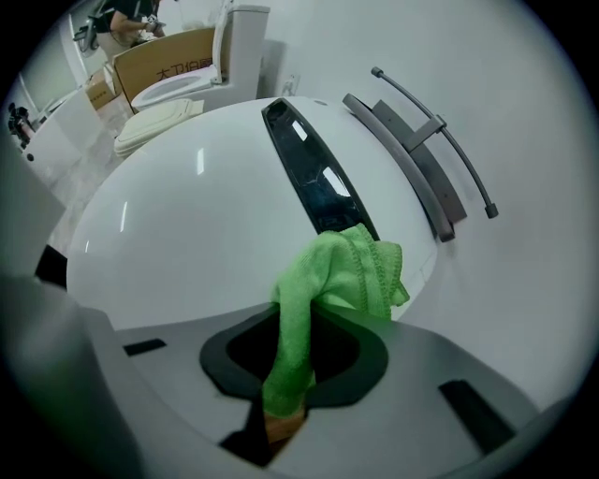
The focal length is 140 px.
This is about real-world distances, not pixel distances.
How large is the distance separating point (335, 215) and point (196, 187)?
14.8 centimetres

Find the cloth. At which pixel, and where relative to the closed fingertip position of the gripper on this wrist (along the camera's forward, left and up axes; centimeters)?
(352, 266), offset (-0.4, -4.8, 2.9)

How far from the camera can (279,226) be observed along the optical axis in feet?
0.422

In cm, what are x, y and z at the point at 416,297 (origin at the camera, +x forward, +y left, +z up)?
(13.0, -13.7, -7.3)

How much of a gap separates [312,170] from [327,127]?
7.6cm

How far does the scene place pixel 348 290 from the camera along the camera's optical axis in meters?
0.102

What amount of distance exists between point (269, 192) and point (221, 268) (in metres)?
0.085

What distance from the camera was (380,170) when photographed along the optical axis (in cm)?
14.9

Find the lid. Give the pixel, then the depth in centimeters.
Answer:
[197, 216], 12.1 centimeters

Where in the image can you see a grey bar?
(422, 151)

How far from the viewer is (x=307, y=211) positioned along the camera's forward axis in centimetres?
13.5

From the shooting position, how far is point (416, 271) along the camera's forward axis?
0.128m

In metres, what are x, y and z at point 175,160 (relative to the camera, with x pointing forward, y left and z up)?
(0.137, 0.161, 0.097)

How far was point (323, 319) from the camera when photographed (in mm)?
77

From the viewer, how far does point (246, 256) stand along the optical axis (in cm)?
11.8

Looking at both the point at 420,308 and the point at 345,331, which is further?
the point at 420,308

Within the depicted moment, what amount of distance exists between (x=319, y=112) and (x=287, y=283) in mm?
224

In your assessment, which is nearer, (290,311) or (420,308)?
(290,311)

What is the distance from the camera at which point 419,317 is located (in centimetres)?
12.5

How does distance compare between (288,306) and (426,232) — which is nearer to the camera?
(288,306)
